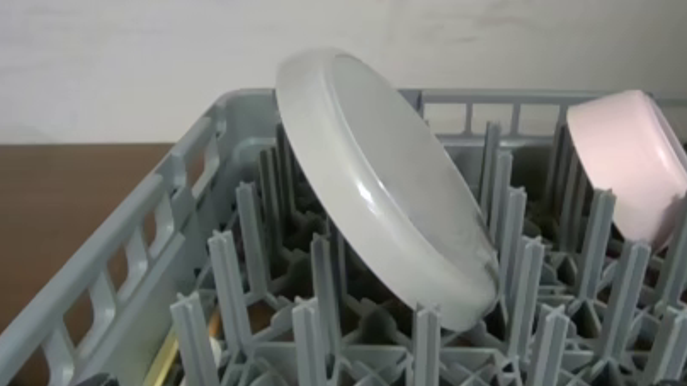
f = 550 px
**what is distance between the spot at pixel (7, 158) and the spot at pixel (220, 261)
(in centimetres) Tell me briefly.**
The distance is about 46.2 centimeters.

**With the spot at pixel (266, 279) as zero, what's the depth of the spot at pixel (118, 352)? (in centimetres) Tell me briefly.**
Approximately -9.6 centimeters.

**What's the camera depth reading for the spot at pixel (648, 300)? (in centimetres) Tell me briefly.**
Estimated at 35.3 centimeters.

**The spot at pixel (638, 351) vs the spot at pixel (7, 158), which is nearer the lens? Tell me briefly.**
Looks like the spot at pixel (638, 351).

